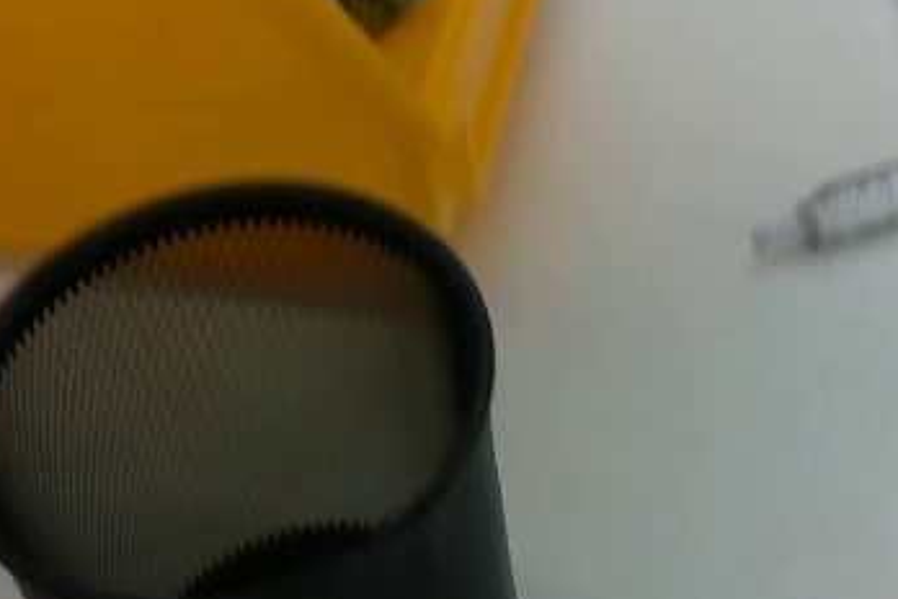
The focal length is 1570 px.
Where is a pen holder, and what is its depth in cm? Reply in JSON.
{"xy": [225, 463], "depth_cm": 29.5}
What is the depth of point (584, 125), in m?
0.403
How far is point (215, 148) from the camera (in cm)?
34.7
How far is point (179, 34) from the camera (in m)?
0.322
